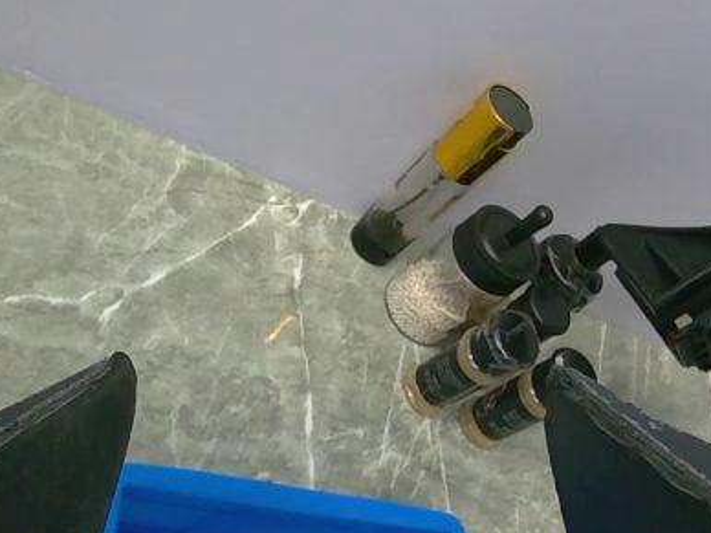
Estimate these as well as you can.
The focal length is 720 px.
Question: distance from camera to the spot at pixel 354,119?
Answer: 0.517m.

Question: How far away does the spot at pixel 457,378 sit from the point where this was shot?
Answer: 0.486m.

Question: What is the direct line distance between the spot at pixel 697,32 and the spot at pixel 457,378?
Answer: 0.267m.

